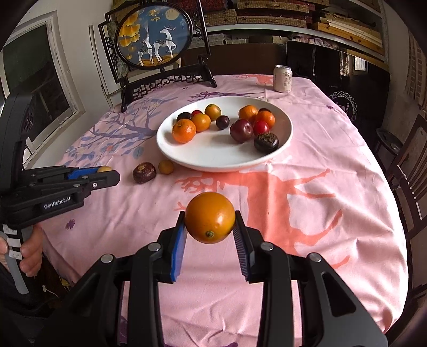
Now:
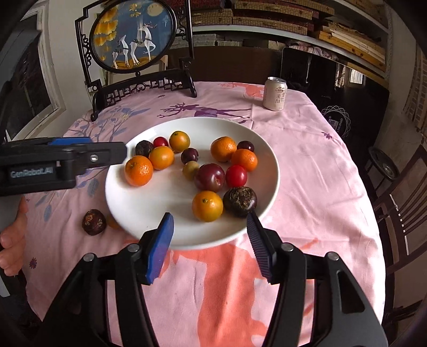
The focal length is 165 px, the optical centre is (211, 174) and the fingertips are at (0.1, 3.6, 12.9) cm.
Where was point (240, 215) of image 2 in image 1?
[268, 152]
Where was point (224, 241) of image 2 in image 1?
[259, 162]
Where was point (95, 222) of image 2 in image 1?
[148, 170]
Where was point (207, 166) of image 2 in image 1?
[239, 120]
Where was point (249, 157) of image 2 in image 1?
[269, 115]
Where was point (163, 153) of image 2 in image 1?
[202, 117]
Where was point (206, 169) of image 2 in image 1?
[239, 122]
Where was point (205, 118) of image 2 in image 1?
[230, 97]
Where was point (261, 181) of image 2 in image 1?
[279, 133]
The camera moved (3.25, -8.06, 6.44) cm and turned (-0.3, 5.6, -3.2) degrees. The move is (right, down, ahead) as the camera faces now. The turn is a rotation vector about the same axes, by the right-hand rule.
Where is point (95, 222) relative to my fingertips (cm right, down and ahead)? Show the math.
In image 1: (148, 170)
Lens distortion: too large to triangulate
Depth by eye: about 17.6 cm
Right of the camera: about -15.7 cm
Down from the camera: about 6.6 cm
From the fingertips = (right, down, depth) - fingertips = (-15.7, 6.6, 17.6) - (0.1, 3.6, 12.9) = (-15.8, 3.0, 4.7) cm
Between the fingers? no
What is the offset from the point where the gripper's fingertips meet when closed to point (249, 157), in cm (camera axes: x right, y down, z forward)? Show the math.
In image 1: (269, 115)
Lens distortion: too large to triangulate
Depth by eye: about 22.0 cm
Right of the camera: about 5.3 cm
Down from the camera: about -2.3 cm
From the fingertips = (right, down, depth) - fingertips = (5.3, -2.3, 22.0) - (0.1, 3.6, 12.9) = (5.2, -5.9, 9.1) cm
Between the fingers? no
